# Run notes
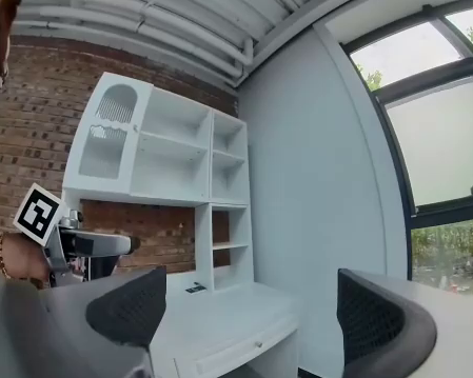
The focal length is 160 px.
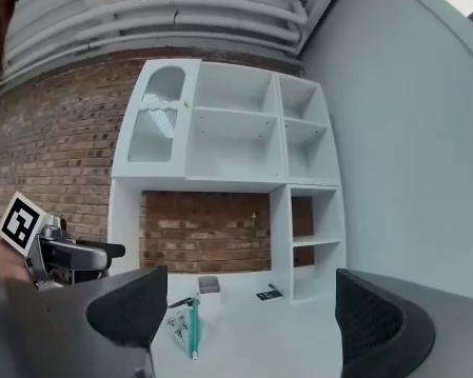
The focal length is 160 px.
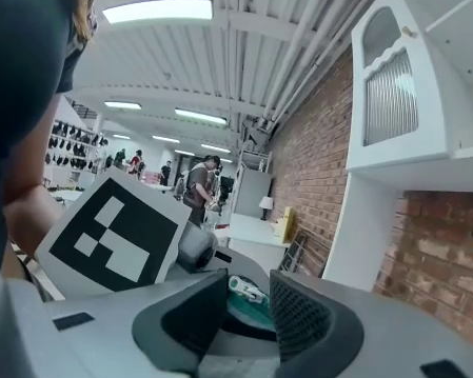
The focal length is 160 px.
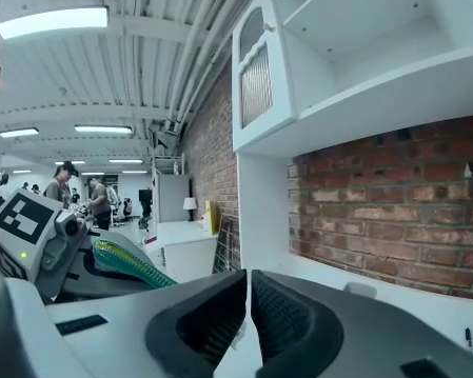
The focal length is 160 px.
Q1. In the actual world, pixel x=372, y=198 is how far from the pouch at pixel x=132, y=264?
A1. Around 23.9 in, point to point.

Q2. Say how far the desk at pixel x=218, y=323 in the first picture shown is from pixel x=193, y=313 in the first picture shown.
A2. It's about 5.1 in.

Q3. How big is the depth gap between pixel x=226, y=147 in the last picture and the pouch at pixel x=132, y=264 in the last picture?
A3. Looks like 50.8 in.

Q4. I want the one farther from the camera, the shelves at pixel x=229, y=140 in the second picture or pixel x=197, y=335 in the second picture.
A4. The shelves at pixel x=229, y=140 in the second picture.

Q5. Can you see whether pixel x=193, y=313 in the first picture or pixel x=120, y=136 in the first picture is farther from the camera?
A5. Pixel x=120, y=136 in the first picture, by depth.

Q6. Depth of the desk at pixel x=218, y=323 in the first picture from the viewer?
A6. Roughly 19.1 in.

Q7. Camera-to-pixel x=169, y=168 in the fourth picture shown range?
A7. Roughly 114.5 in from the viewpoint.

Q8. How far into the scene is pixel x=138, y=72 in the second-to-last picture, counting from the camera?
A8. Pixel x=138, y=72 in the second-to-last picture sits about 85.6 in away.

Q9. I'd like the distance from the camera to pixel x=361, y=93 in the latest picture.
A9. Depth: 7.5 in.

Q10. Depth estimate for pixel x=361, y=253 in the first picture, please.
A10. About 23.4 in from the camera.

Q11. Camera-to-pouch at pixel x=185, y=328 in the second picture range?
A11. Maybe 13.5 in.

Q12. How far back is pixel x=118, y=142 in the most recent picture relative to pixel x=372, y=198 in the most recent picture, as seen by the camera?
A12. Roughly 120.3 in.

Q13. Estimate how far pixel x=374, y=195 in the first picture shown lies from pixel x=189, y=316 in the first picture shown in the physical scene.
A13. Somewhere around 38.4 in.

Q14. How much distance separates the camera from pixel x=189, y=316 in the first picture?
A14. I'd say 20.8 in.

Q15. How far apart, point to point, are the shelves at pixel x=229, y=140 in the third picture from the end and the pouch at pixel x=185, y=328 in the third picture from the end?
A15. Straight line: 34.3 in.

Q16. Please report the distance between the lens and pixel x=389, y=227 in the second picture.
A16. I'd estimate 19.3 in.

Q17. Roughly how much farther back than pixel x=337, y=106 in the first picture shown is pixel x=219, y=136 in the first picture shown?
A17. Around 21.0 in, I think.

